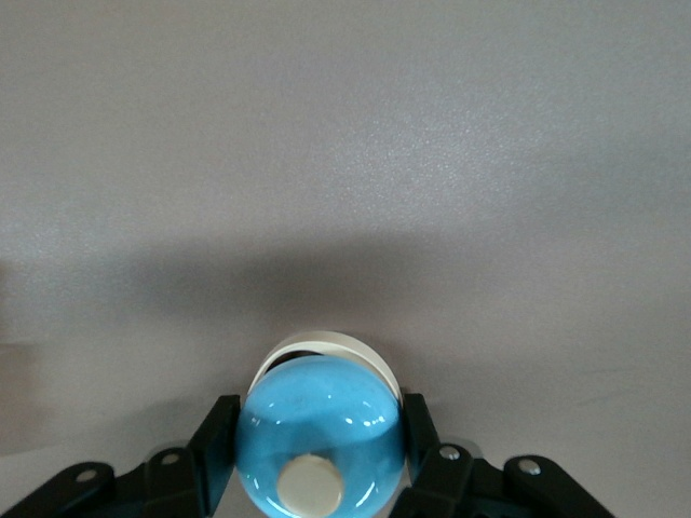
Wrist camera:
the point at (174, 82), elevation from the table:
0.0 cm
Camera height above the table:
15.4 cm
